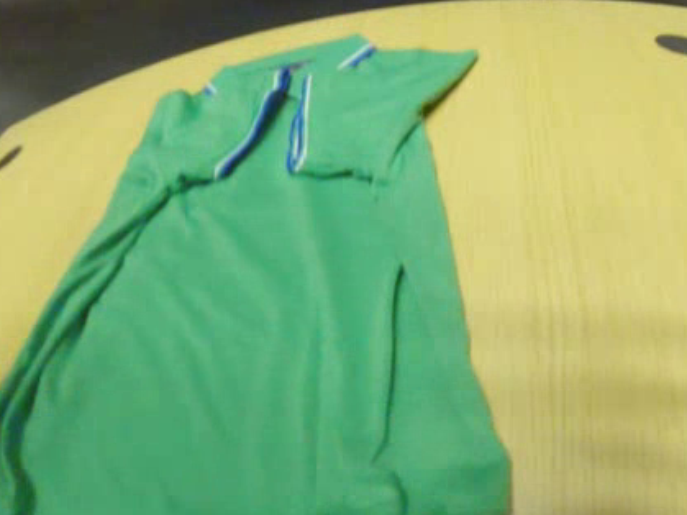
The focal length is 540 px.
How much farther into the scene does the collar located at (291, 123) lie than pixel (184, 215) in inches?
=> roughly 2.2 in
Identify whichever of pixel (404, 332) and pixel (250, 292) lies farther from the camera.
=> pixel (250, 292)
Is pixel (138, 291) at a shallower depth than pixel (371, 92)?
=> yes
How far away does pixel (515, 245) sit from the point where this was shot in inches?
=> roughly 10.7 in
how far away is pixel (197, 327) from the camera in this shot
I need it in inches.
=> roughly 11.2 in
